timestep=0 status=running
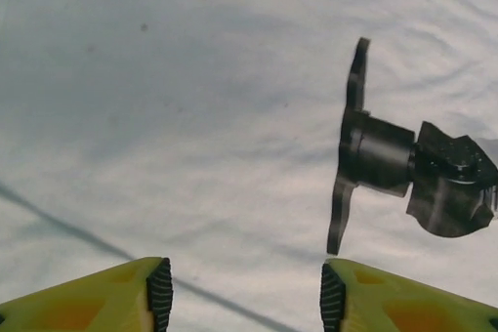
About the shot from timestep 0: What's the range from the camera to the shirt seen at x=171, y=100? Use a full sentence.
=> From the lens, the shirt seen at x=171, y=100 is about 0.192 m away.
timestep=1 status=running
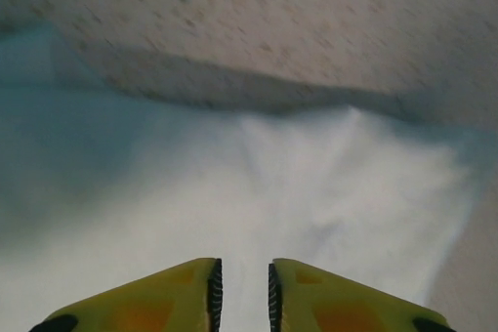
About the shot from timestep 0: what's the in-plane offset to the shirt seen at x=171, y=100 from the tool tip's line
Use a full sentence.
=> The end effector points straight at the shirt seen at x=171, y=100 after shifting 0.038 m to the left and 0.003 m up.
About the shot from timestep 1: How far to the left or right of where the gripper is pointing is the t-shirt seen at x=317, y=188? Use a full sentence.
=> For the fingers to line up with the t-shirt seen at x=317, y=188, the hand should shift 0.037 m to the right.
